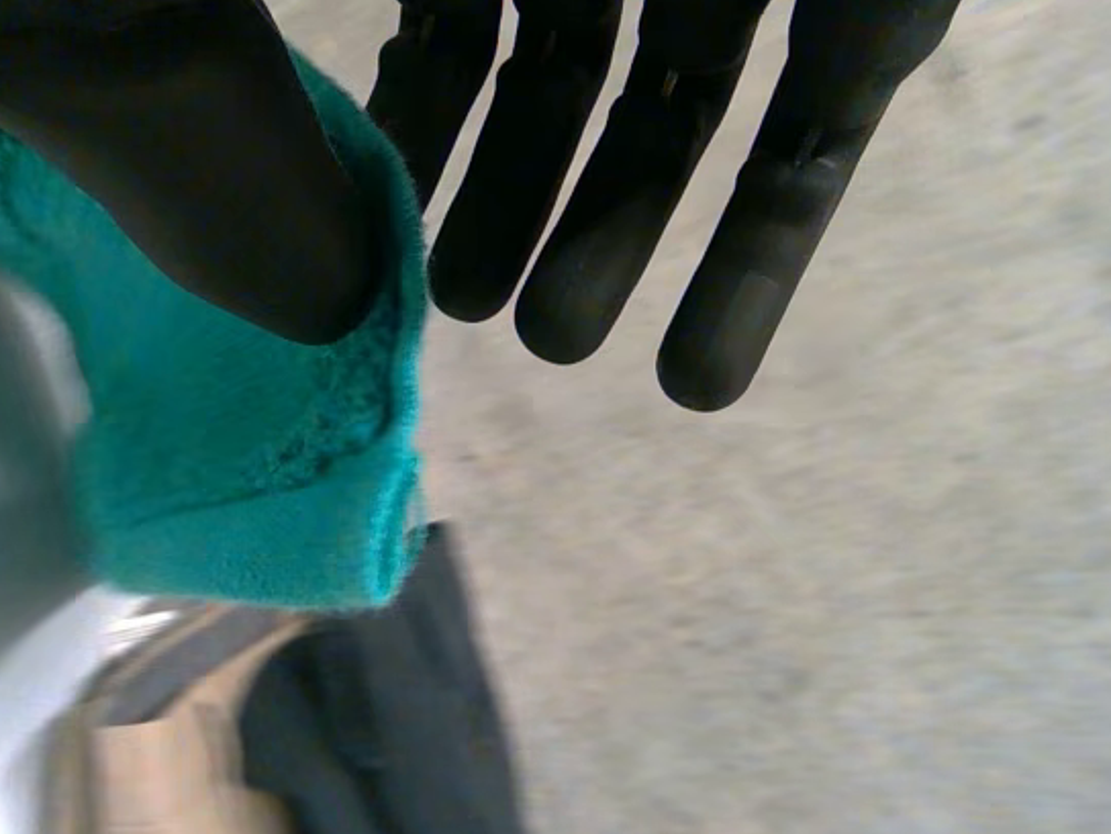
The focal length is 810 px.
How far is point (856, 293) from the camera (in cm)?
61.1
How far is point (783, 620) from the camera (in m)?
0.669
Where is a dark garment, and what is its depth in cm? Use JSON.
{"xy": [370, 722], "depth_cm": 29.9}
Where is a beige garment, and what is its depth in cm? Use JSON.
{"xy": [152, 804], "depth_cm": 27.8}
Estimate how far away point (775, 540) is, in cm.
65.9
